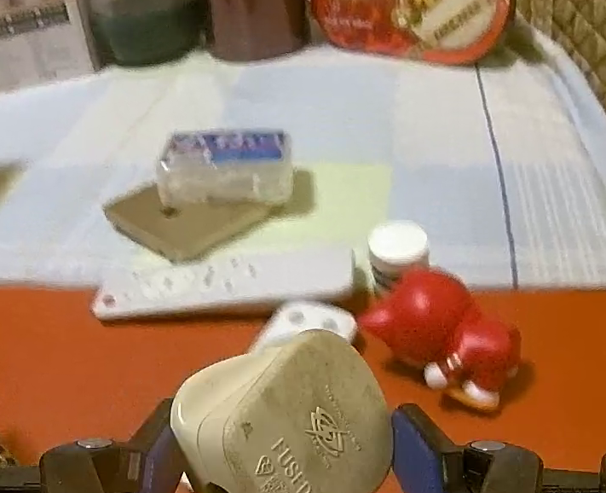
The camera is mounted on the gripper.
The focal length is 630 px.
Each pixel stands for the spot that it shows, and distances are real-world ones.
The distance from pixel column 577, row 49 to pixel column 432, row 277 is 45 cm.
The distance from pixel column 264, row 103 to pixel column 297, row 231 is 19 cm.
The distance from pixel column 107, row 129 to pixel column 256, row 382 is 47 cm.
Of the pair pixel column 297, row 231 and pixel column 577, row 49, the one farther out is pixel column 577, row 49.
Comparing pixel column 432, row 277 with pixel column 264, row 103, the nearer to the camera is pixel column 432, row 277.
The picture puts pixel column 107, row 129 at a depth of 54 cm.
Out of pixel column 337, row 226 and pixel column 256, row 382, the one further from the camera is pixel column 337, row 226.
